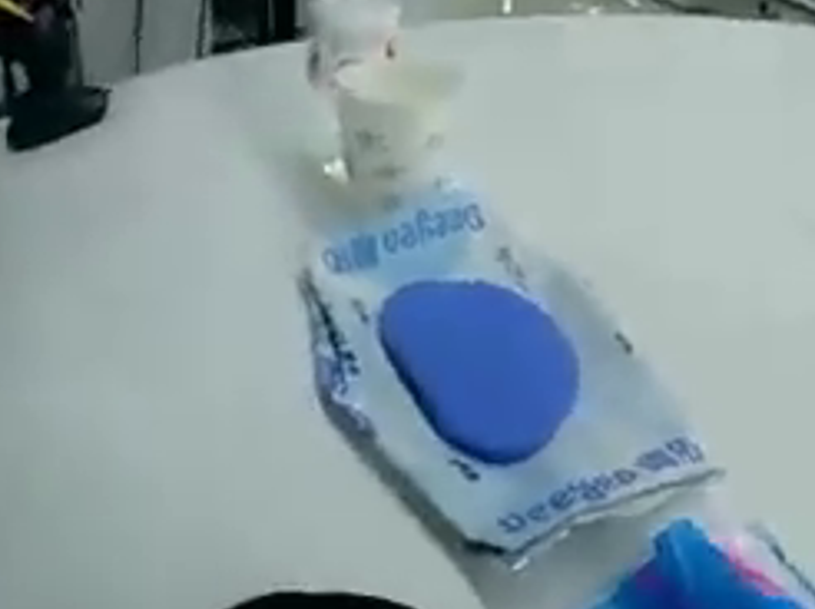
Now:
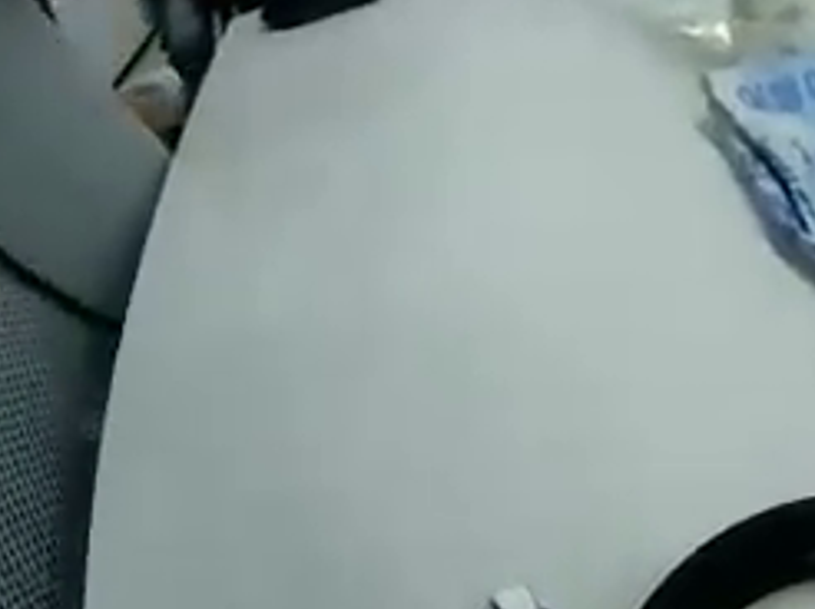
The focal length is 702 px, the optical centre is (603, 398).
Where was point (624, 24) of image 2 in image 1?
[282, 160]
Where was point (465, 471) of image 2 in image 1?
[101, 577]
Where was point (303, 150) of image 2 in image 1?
[19, 298]
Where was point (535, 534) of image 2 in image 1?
out of view
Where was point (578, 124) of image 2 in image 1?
[212, 280]
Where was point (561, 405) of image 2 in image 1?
[158, 531]
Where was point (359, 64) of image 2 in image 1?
[71, 201]
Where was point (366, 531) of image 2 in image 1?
out of view
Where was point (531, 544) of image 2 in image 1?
out of view
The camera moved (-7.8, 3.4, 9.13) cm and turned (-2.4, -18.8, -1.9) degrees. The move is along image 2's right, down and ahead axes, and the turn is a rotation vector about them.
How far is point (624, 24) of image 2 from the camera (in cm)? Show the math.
In image 1: (282, 160)
Lens distortion: too large to triangulate
Estimated depth ~ 37.0 cm
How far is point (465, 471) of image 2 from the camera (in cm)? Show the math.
In image 1: (101, 577)
Lens distortion: too large to triangulate
Estimated depth ~ 16.5 cm
